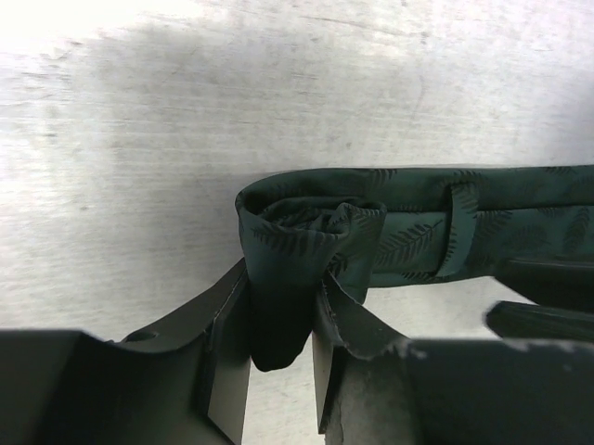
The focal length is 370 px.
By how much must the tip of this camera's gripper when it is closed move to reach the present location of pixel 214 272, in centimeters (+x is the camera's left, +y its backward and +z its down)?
(3.0, -0.9, 0.3)

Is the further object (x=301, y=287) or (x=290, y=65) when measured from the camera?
(x=290, y=65)

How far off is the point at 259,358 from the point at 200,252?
5.1 centimetres

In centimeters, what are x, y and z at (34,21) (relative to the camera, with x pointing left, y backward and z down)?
(7.6, -10.6, -6.0)

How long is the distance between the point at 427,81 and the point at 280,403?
0.183 m

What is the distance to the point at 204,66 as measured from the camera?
0.126 m

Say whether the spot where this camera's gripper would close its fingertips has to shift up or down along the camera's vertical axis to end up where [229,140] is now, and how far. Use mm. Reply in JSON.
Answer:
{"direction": "up", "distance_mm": 50}

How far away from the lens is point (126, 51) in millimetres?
116

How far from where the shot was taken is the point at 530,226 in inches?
7.93

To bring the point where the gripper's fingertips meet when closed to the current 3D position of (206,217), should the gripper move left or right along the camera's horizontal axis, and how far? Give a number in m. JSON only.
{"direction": "left", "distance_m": 0.031}

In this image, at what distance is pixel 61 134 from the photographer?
0.390 ft

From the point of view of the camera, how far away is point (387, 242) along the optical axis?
17.2 cm

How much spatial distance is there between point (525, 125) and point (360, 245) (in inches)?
4.67

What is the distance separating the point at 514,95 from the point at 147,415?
0.204 metres

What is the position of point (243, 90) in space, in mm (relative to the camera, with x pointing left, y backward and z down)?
(19, -134, -50)

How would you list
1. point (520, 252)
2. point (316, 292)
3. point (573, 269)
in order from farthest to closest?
point (520, 252) → point (573, 269) → point (316, 292)

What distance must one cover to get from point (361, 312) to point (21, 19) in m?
0.126

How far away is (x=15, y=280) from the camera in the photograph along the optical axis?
0.131 m

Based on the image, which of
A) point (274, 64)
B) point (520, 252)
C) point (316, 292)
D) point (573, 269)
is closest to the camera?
point (316, 292)

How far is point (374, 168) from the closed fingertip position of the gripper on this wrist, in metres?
0.062

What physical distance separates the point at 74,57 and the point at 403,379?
0.130 metres

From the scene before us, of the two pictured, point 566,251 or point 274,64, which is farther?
point 566,251

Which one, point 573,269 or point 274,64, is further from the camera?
point 573,269

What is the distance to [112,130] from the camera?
0.405 feet

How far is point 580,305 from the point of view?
0.164m

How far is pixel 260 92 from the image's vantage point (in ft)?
0.446

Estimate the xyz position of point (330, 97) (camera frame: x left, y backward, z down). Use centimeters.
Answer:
(-1.4, -14.6, -5.2)
